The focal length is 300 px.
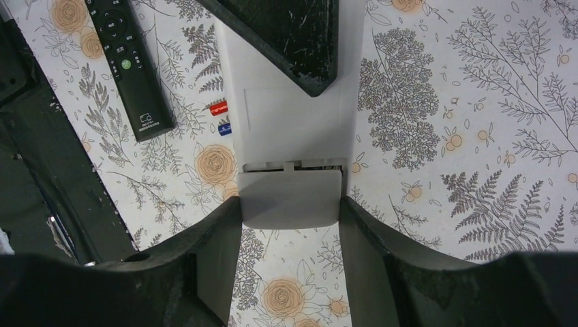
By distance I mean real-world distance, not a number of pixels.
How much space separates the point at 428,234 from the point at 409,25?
0.195 m

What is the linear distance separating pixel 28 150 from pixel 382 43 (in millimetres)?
371

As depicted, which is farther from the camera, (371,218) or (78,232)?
(78,232)

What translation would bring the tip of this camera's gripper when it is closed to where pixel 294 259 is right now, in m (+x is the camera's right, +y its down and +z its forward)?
(0.003, 0.072, 0.138)

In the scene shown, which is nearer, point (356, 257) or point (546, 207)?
point (356, 257)

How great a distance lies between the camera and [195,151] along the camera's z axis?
11.44 inches

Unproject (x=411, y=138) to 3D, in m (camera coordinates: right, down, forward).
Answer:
(0.112, -0.026, 0.275)

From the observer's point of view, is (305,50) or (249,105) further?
(249,105)

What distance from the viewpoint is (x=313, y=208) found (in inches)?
5.71

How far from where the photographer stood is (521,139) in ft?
0.877

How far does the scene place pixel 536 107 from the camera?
0.871 feet

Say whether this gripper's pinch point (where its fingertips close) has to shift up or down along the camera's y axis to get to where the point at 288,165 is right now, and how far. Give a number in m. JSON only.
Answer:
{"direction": "up", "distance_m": 0.019}

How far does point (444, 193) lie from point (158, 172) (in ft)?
0.910

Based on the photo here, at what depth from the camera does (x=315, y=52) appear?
9.6cm

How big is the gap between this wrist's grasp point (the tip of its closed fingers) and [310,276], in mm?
164

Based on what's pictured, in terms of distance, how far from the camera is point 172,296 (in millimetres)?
63

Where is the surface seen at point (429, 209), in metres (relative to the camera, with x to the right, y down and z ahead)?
(0.130, 0.040, 0.276)

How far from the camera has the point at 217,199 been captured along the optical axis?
0.291 m

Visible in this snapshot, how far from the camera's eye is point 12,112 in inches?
11.93

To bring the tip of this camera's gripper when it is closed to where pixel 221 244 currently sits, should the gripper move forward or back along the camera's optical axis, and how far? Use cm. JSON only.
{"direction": "back", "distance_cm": 4.6}

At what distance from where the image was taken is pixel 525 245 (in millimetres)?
270

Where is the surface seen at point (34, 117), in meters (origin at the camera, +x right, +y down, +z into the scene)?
(-0.267, -0.051, 0.302)

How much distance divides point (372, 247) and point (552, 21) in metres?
0.315

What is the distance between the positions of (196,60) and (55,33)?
0.498 ft

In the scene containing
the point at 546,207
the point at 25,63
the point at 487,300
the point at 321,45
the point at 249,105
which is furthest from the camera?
the point at 25,63

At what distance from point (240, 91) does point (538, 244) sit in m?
0.309

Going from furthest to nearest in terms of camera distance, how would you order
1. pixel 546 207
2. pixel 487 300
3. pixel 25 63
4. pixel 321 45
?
pixel 25 63, pixel 546 207, pixel 321 45, pixel 487 300
